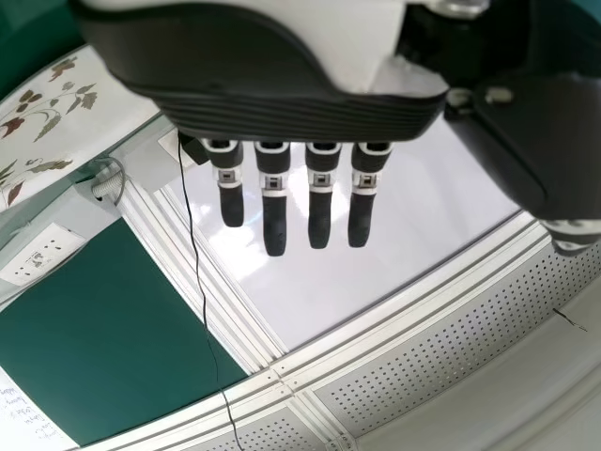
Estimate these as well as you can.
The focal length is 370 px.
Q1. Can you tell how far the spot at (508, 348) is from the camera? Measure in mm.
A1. 840 mm.

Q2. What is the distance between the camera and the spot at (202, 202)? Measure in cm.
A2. 63.0 cm.

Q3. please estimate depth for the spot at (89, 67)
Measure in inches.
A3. 7.6 in.

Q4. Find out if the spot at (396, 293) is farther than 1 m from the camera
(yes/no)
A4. No.

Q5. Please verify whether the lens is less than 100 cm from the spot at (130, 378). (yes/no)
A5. Yes.

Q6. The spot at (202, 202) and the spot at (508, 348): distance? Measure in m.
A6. 0.825 m.

